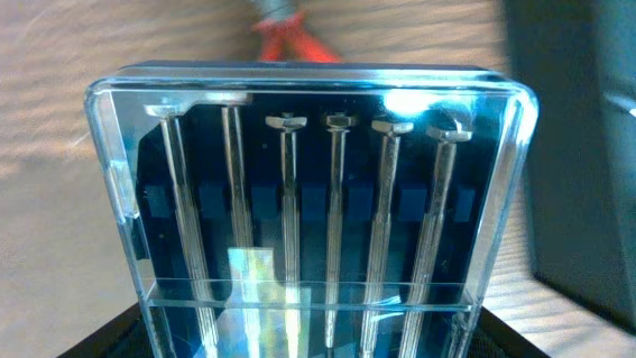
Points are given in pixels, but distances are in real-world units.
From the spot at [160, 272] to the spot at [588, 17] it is 18.6 cm.
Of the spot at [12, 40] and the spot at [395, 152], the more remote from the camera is the spot at [12, 40].
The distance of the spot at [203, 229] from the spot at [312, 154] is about 2.8 cm.
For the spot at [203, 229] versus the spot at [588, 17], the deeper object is the spot at [588, 17].
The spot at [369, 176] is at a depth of 6.9 cm.
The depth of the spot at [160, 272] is 7.7 cm.
